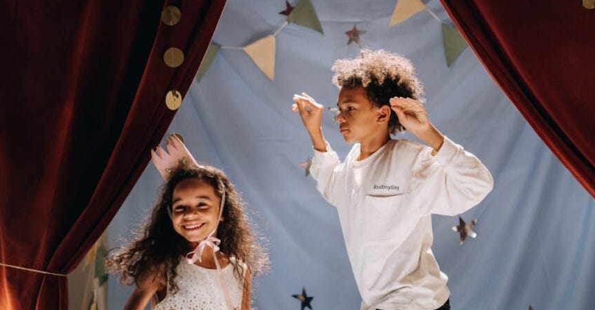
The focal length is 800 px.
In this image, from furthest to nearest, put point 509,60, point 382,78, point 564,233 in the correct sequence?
point 564,233
point 382,78
point 509,60

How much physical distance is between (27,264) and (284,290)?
143 centimetres

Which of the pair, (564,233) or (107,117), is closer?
(107,117)

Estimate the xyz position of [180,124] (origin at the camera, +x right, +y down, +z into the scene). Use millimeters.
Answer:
(-526, -136, 3579)

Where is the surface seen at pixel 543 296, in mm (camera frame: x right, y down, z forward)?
(1082, 622, 3490)

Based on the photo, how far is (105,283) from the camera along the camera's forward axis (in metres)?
3.41

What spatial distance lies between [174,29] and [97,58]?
270 millimetres

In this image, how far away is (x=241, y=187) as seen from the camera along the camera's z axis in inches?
143

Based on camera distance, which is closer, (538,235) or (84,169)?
(84,169)

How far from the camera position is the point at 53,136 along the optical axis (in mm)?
2532

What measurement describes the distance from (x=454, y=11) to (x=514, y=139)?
1257mm

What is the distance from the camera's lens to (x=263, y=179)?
12.0 ft

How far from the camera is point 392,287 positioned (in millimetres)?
2702

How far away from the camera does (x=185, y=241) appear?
2760mm

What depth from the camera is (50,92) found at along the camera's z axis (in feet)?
8.39

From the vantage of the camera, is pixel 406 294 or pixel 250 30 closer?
pixel 406 294

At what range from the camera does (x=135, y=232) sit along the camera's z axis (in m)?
3.00

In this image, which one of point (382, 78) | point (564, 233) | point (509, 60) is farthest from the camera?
point (564, 233)

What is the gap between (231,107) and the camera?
3636 mm

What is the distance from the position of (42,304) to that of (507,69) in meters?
1.59

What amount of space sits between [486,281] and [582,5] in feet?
5.03

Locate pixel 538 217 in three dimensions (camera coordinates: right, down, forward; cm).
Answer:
(106, 28, 350)

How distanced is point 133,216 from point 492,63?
1.80m
